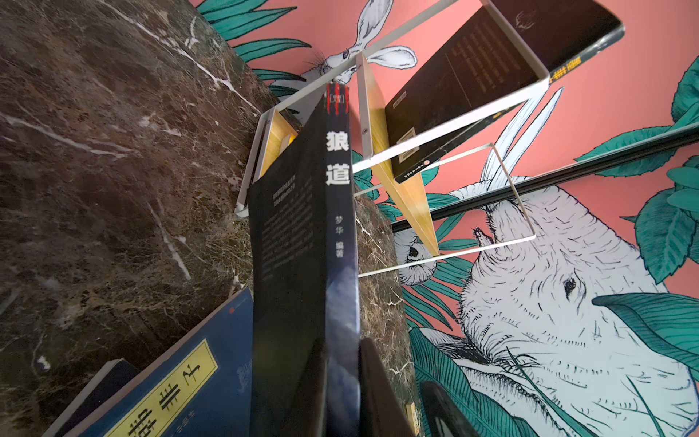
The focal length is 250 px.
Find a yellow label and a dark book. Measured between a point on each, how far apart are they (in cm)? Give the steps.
Yellow label: pixel (151, 416), depth ~ 17.6 cm
Dark book: pixel (302, 197), depth ~ 12.8 cm
Difference across the image ~ 18.5 cm
Depth difference = 17.6 - 12.8 = 4.8 cm
Total distance = sqrt(difference across the image**2 + depth difference**2) = sqrt(18.5**2 + 4.8**2) = 19.1 cm
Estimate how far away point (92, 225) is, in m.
0.209
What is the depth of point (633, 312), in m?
0.618
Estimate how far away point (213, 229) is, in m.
0.306
